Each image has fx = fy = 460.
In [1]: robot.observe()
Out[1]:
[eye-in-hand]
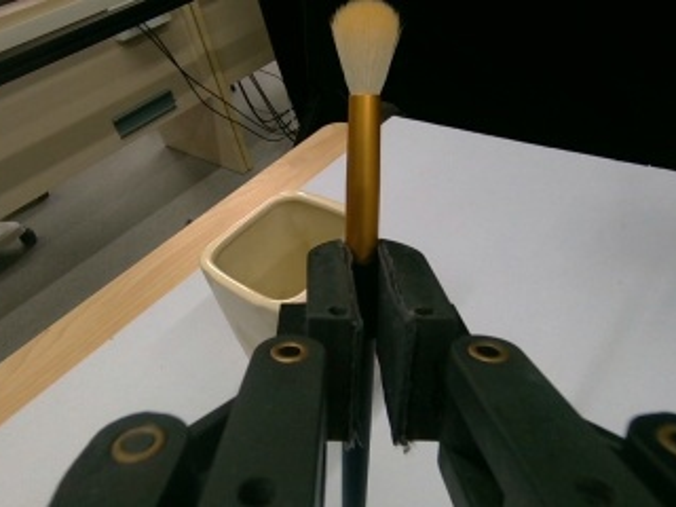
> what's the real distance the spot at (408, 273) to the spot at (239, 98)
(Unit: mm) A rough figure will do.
1743 mm
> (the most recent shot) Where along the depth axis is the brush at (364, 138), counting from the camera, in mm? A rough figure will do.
100 mm
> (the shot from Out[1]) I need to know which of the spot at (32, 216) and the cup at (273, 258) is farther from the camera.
the spot at (32, 216)
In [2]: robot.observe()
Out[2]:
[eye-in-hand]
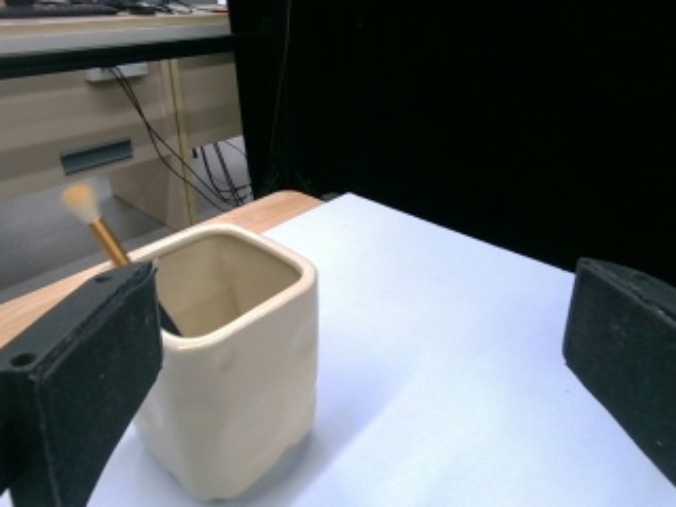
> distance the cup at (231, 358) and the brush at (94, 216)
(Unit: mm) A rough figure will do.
87 mm
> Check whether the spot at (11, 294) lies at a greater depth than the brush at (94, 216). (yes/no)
yes
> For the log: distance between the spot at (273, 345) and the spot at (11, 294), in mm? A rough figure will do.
1484 mm
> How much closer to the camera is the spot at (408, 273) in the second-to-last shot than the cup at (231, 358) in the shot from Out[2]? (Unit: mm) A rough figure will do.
83 mm
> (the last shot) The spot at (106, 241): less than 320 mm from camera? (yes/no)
yes
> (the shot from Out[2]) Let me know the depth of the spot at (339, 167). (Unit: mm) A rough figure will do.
1549 mm
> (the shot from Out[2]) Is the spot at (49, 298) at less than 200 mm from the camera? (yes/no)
no
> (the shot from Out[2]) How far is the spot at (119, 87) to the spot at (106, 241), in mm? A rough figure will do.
1270 mm
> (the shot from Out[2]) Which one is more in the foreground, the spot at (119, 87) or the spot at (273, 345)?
the spot at (273, 345)
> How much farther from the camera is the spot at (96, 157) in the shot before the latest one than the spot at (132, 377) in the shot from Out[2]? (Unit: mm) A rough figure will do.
1226 mm
